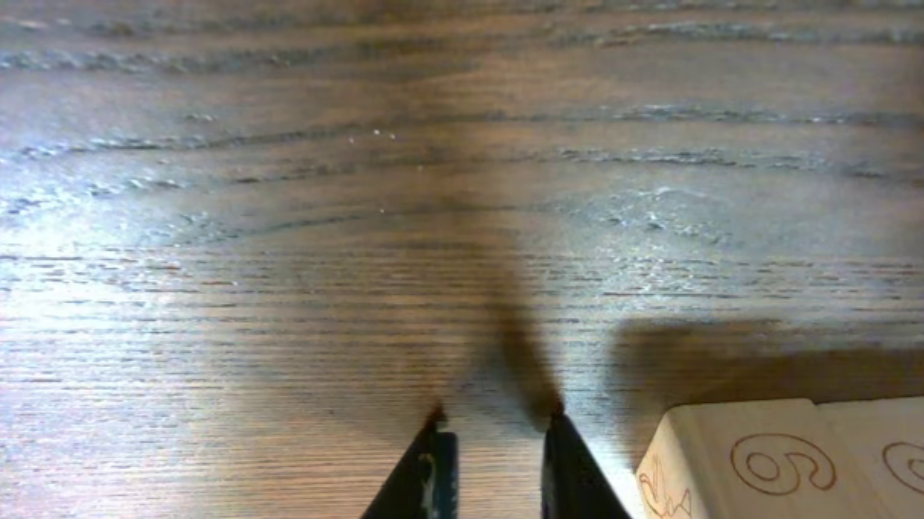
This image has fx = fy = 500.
**Question:** Left/right offset of the block located at 749,477 with respect to the end effector? I need it in centimetres. Positive means right.
**Answer:** +4.6

